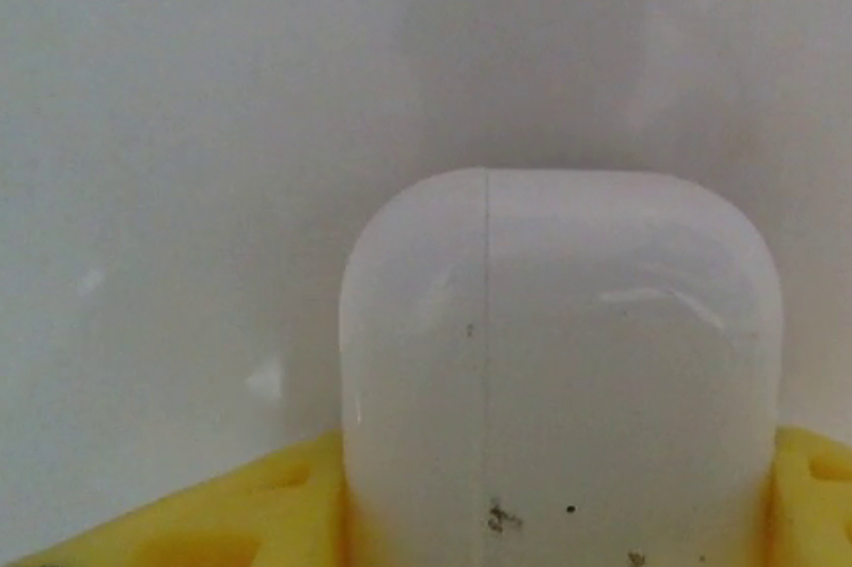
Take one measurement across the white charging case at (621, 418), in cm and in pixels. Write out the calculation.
True span: about 4.2 cm
Edges: (344, 418), (775, 418)
Span in pixels = 775 - 344 = 431 px
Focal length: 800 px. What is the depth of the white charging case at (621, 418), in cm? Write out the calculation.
Distance = focal length * true span / span in pixels = 800 * 4.2 / 431 = 7.8 cm
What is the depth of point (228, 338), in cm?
10.2
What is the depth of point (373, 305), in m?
0.075
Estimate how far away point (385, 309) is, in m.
0.075
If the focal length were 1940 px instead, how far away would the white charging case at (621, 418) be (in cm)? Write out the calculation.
Distance = focal length * true span / span in pixels = 1940 * 4.2 / 431 = 18.9 cm
